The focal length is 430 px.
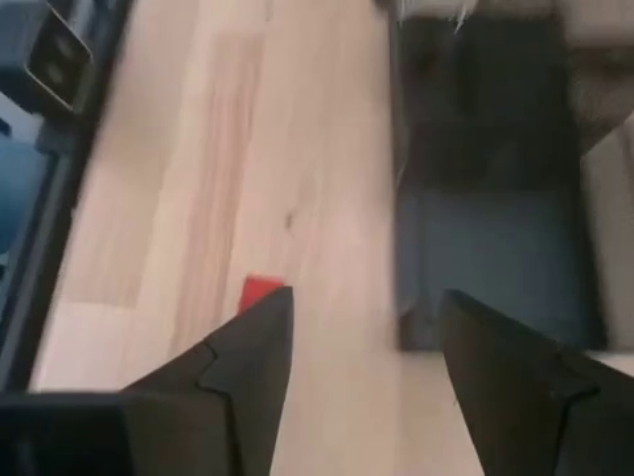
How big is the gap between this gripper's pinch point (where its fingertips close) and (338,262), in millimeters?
119

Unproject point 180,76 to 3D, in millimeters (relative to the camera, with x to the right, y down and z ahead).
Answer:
(-83, -99, 264)

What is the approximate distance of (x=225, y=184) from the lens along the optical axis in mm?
244

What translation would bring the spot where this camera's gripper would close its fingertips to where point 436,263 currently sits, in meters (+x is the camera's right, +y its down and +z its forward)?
(0.049, -0.005, 0.114)

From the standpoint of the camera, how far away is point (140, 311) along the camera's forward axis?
8.92 inches

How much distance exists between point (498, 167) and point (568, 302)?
0.258 ft

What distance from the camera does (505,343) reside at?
0.235 feet

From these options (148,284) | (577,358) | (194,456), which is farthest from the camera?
(148,284)

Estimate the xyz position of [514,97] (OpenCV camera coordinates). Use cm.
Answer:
(9.6, -6.9, 20.8)

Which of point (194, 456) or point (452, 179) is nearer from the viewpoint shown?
point (194, 456)

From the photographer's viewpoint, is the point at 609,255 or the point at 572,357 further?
the point at 609,255

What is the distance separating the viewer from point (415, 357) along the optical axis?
8.37 inches

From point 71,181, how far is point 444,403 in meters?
0.233

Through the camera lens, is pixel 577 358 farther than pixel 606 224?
No

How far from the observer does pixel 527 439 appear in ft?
0.216

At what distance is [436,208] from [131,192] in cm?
17.0

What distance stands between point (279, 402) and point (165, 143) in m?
0.203

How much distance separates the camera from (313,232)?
23.3cm

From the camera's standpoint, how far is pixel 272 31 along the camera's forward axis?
270 mm

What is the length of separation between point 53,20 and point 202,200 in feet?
0.401

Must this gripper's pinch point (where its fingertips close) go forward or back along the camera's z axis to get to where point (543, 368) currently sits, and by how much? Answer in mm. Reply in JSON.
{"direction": "back", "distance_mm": 45}

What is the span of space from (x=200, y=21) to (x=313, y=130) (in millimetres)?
107

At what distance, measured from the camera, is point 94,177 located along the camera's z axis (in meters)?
0.249

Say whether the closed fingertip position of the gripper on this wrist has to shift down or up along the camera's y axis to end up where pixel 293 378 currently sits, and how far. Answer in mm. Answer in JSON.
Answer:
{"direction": "down", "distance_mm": 51}

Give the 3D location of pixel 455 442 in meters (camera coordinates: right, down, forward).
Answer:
(0.065, 0.096, 0.201)

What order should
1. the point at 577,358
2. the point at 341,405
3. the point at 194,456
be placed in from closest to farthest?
the point at 194,456 → the point at 577,358 → the point at 341,405

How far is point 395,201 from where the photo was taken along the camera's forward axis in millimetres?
235
